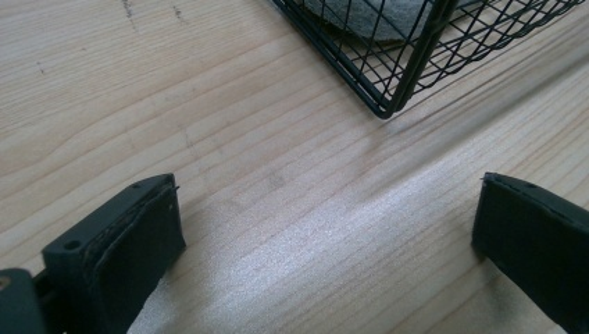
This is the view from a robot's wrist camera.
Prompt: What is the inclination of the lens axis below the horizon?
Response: Around 64 deg.

